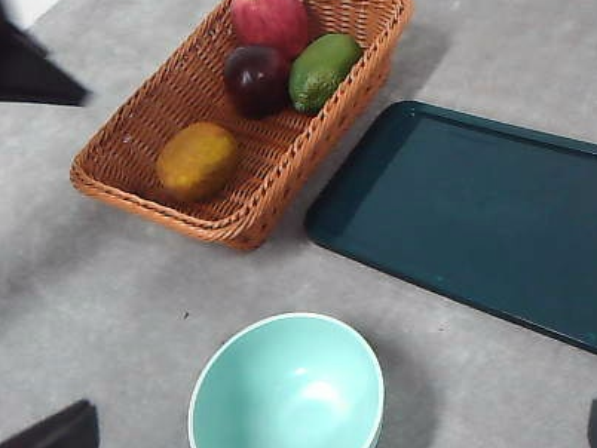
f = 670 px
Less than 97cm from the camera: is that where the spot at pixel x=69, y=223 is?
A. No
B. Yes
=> B
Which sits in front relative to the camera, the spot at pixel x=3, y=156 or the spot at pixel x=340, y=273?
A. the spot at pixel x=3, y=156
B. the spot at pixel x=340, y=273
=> B
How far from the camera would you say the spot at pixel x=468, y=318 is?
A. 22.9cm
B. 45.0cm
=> B
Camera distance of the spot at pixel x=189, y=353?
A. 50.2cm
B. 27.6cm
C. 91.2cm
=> A
